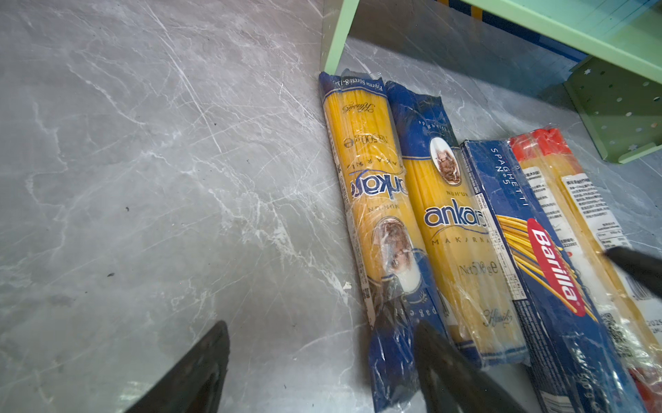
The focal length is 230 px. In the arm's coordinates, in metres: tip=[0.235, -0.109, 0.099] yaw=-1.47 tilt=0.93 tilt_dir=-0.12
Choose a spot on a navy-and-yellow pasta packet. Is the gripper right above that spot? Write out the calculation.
Navy-and-yellow pasta packet: pixel (582, 380)
Where the gripper would land: (285, 327)
Gap right in the image ≈ 0.228 m
Gap up in the image ≈ -0.037 m
Image right, in the arm's axes = (cos(yaw), sin(yaw)) = (cos(-1.47), sin(-1.47)) = (0.101, -0.995)
Image up, in the arm's axes = (-sin(yaw), cos(yaw)) = (0.995, 0.101)
Move = gap right × image right + gap up × image up = 0.228 × (0.101, -0.995) + (-0.037) × (0.995, 0.101) = (-0.014, -0.231) m
Goal = tip + move = (0.235, -0.109) + (-0.014, -0.231) = (0.221, -0.340) m
Length of the move = √((-0.014)² + (-0.231)²) = 0.231 m
Lined up (within 0.02 m)? 0.231 ≥ 0.02, so no
